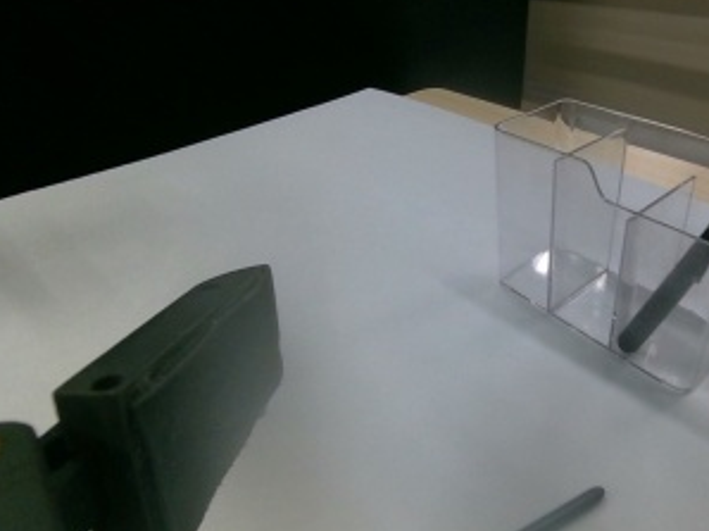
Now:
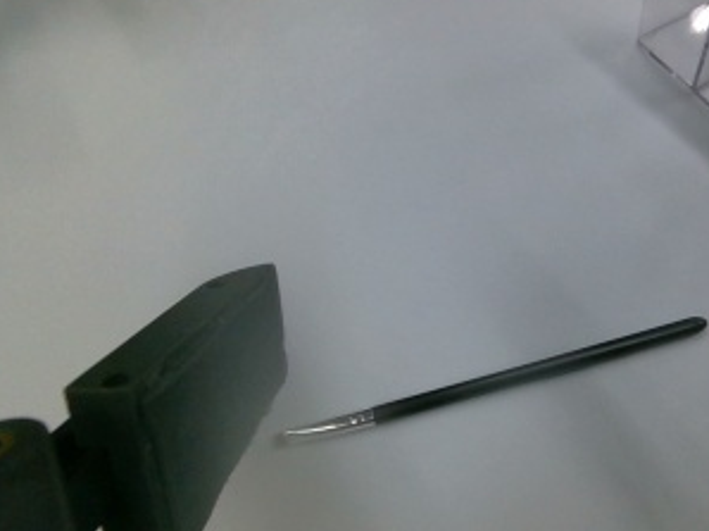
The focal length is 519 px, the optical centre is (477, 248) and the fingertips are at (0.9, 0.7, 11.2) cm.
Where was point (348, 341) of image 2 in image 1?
out of view
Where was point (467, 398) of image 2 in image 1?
out of view
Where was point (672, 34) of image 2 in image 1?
[523, 274]
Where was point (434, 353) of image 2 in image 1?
out of view
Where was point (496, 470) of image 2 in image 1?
out of view
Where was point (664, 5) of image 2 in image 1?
[514, 255]
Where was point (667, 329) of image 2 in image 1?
[578, 501]
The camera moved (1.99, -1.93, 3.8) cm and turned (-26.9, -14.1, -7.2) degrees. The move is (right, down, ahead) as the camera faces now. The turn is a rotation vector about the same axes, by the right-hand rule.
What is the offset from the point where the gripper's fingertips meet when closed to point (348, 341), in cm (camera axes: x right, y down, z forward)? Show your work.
Same point in image 1: out of view, so can't triangulate
Estimated depth ≈ 18.8 cm
Right of the camera = (x - centre x) · depth / focal length = (348 - 477) · 18.8 / 519 = -4.7 cm
Down from the camera = (y - centre y) · depth / focal length = (341 - 248) · 18.8 / 519 = 3.4 cm
Offset = (right, down, depth) - fingertips = (-4.7, 3.4, 18.8) - (0.9, 0.7, 11.2) = (-5.6, 2.7, 7.6) cm
Between the fingers? no
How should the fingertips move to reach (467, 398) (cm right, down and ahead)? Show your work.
Same point in image 1: out of view, so can't triangulate
Estimated depth ≈ 17.3 cm
Right of the camera = (x - centre x) · depth / focal length = (467 - 477) · 17.3 / 519 = -0.3 cm
Down from the camera = (y - centre y) · depth / focal length = (398 - 248) · 17.3 / 519 = 5.0 cm
Offset = (right, down, depth) - fingertips = (-0.3, 5.0, 17.3) - (0.9, 0.7, 11.2) = (-1.2, 4.3, 6.1) cm
Between the fingers? no
